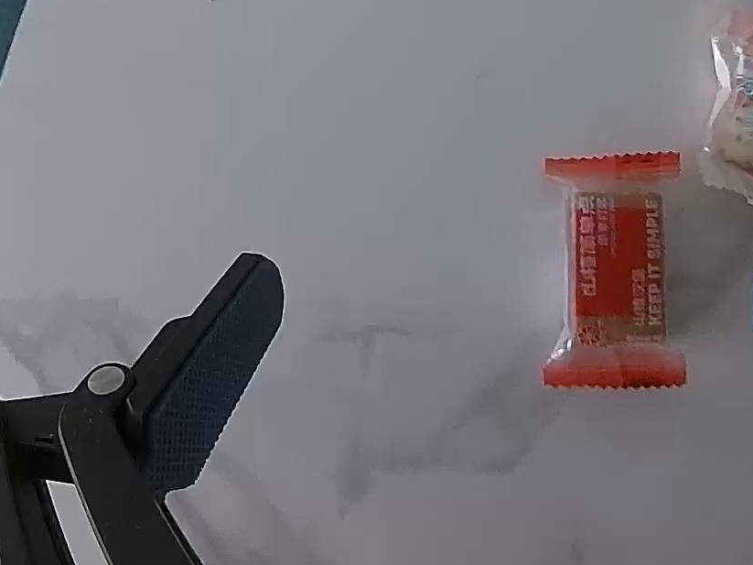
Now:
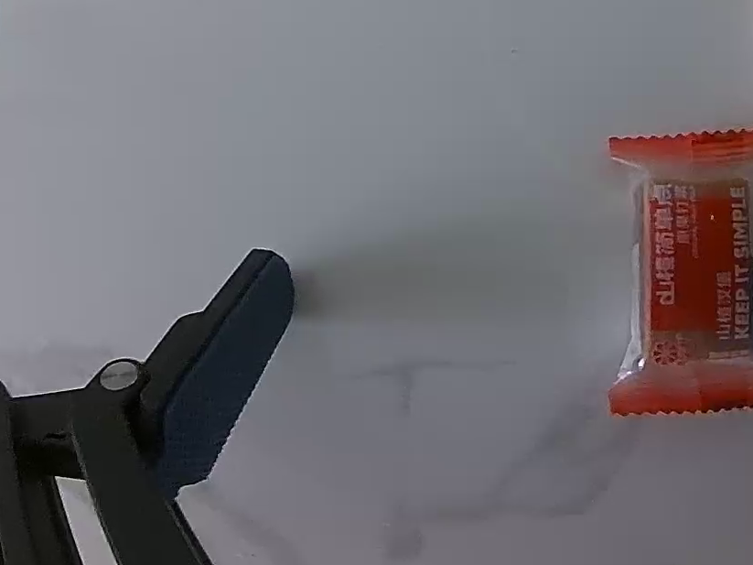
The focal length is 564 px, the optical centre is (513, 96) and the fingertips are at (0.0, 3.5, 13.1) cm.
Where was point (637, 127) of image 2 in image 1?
[569, 150]
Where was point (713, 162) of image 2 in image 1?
[632, 179]
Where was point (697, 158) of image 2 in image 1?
[619, 176]
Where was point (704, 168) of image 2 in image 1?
[624, 184]
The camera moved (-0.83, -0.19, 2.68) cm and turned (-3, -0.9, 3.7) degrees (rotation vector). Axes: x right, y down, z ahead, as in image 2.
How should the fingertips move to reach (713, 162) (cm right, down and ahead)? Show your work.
In image 1: (632, 179)
Lens distortion: too large to triangulate
Estimated depth ≈ 11.3 cm
Right of the camera ≈ 4.2 cm
Down from the camera ≈ 1.4 cm
From the fingertips = (right, down, depth) − fingertips = (4.2, 1.4, 11.3) − (0.0, 3.5, 13.1) = (4.2, -2.1, -1.8) cm
Between the fingers? no
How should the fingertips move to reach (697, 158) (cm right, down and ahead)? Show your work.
In image 1: (619, 176)
Lens distortion: too large to triangulate
Estimated depth ≈ 11.4 cm
Right of the camera ≈ 3.9 cm
Down from the camera ≈ 1.3 cm
From the fingertips = (right, down, depth) − fingertips = (3.9, 1.3, 11.4) − (0.0, 3.5, 13.1) = (3.9, -2.2, -1.7) cm
Between the fingers? no
